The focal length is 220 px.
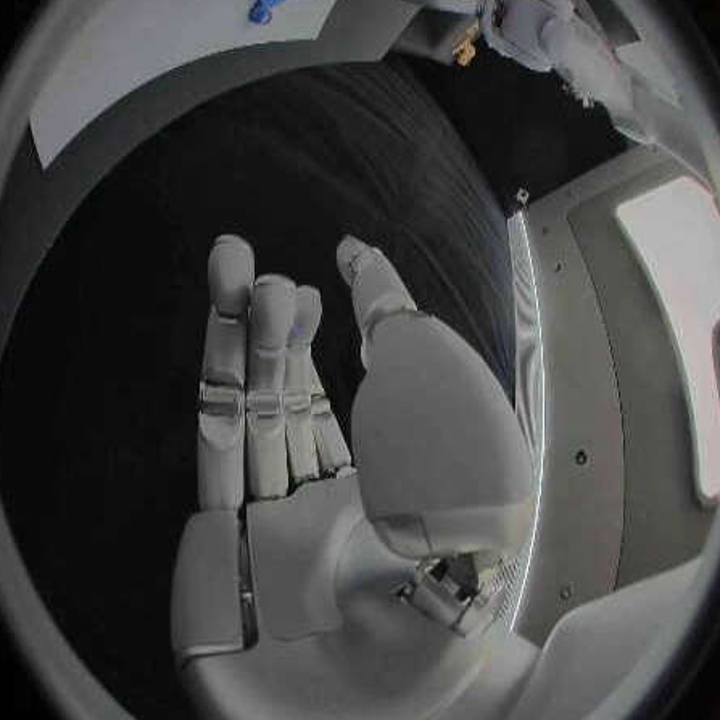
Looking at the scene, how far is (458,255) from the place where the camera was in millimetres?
1343

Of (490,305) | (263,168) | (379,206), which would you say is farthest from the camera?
(490,305)

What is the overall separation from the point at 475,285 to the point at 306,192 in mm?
1303

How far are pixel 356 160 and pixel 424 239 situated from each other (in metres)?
0.502

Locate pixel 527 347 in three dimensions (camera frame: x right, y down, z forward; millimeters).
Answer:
(1689, -90, 1823)

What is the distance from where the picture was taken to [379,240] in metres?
0.912

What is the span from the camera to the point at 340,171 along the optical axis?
818 millimetres

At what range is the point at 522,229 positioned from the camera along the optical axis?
2274 millimetres

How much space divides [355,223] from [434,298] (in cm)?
53.4

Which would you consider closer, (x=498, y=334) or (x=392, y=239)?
(x=392, y=239)

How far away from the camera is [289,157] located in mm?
666

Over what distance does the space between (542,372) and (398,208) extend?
1.826 meters

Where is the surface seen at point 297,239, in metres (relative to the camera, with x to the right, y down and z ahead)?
(-0.213, -0.328, 0.679)

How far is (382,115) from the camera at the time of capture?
3.459 ft

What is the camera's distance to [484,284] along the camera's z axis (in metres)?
1.561

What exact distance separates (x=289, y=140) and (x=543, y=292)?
2.627 m

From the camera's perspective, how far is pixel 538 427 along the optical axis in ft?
5.010

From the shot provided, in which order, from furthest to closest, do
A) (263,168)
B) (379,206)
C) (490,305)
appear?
1. (490,305)
2. (379,206)
3. (263,168)

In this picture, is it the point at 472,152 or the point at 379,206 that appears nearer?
the point at 379,206

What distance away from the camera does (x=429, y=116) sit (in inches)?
57.28

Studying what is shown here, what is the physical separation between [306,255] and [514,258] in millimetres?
2720

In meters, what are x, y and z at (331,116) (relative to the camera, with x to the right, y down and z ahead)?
(-0.140, -0.962, 0.810)

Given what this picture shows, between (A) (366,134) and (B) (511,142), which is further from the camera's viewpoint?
(B) (511,142)
